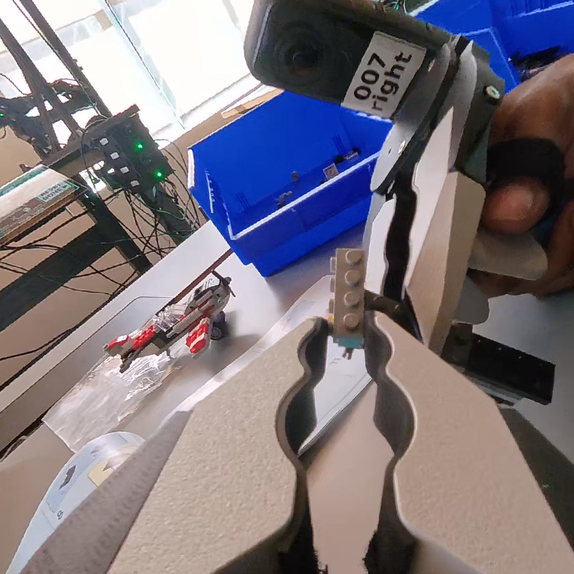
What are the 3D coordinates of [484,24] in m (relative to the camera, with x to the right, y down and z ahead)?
(0.257, -0.321, 0.627)

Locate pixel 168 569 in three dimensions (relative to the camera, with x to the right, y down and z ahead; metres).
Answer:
(-0.017, 0.040, 0.062)

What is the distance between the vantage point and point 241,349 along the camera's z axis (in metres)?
0.371

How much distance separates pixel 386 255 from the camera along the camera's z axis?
0.202 m

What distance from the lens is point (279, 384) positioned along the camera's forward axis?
101mm

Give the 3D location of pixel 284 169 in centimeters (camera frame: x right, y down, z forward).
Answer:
(0.5, -15.4, 69.2)

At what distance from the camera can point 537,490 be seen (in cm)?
6.8

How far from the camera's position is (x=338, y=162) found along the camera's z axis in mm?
664

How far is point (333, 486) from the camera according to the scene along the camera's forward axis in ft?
0.684

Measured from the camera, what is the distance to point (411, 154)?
0.723 ft

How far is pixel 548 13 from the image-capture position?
0.536 metres

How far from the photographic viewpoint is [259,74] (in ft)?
0.790
